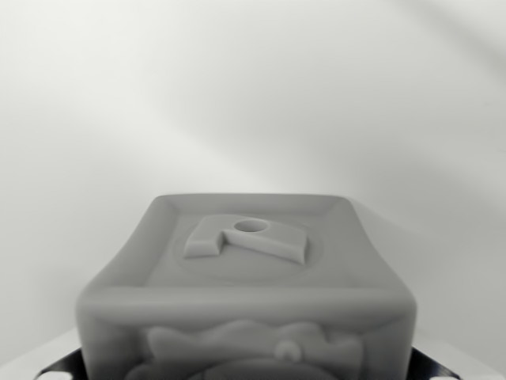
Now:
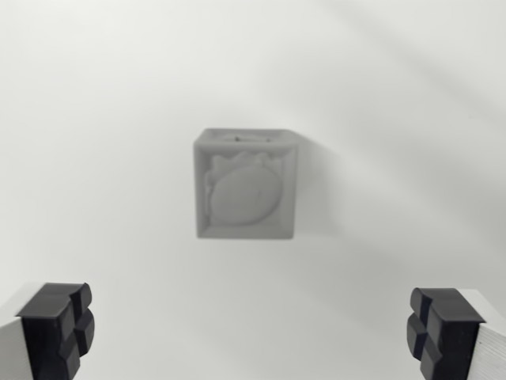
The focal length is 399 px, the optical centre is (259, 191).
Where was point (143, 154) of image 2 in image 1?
[20, 252]
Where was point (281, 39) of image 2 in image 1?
out of view
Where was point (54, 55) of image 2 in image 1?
out of view
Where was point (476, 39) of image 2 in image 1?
out of view
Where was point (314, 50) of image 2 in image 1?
[416, 13]
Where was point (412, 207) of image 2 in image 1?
out of view
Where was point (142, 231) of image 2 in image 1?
out of view
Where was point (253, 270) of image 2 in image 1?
out of view
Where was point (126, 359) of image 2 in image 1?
out of view
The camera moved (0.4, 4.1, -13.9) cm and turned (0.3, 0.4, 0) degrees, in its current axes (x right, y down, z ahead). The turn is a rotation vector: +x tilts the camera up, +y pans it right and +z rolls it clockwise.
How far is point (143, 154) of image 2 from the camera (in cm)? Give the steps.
Same point in image 1: (20, 252)
Lens distortion: small
Without the rotation = (20, 252) rotated by (-0.3, -0.4, 0) degrees = (16, 254)
Disparity in x = 16 − 143 = -127 px
Pixels from centre = 16 − 259 = -243 px
Depth = (focal length × move right − pixels from centre × move ahead) / disparity = (399 × 0.4 − (-243) × (-13.9)) / (-127) = (159.6 − 3377.7) / (-127) = -3218.1 / (-127) = 25.3 cm
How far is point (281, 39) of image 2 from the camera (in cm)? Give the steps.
Same point in image 1: out of view, so can't triangulate
Depth by eye ≈ 23.4 cm
